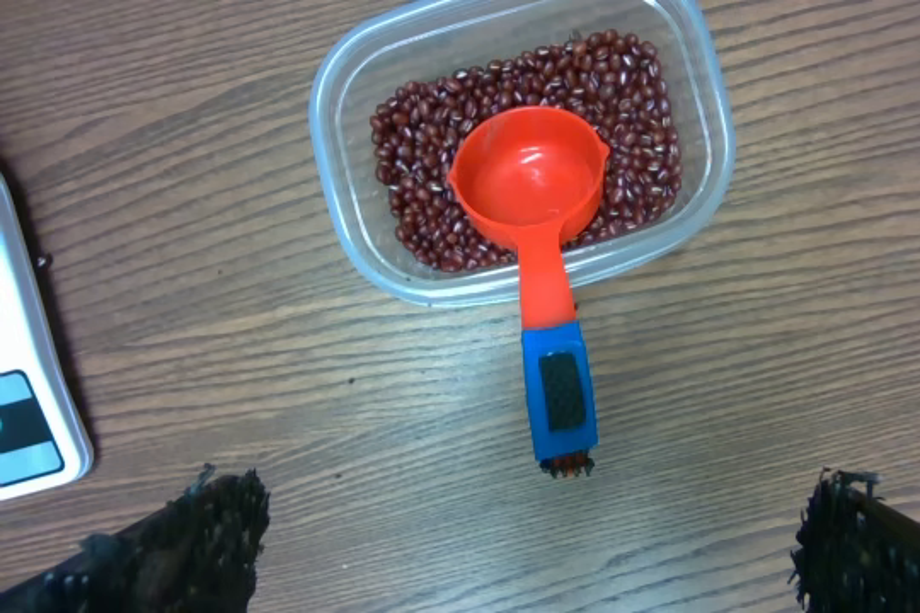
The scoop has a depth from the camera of 10.0 in.
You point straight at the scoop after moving 0.3 in to the left and 0.9 in up.
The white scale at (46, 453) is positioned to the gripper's left.
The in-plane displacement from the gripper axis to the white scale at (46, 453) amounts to 9.9 in to the left and 4.5 in down.
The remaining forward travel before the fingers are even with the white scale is 5.8 in.
